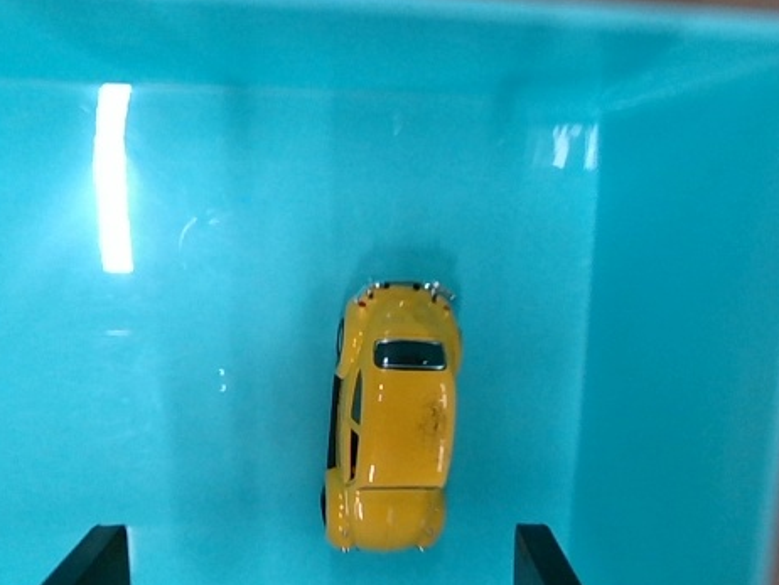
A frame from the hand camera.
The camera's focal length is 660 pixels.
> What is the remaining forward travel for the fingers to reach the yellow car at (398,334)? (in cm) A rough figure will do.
5 cm.
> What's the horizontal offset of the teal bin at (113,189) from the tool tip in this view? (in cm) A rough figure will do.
8 cm left.
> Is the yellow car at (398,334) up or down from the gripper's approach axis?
Up.
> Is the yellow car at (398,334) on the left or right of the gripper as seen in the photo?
Right.
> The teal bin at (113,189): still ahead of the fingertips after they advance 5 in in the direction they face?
No.
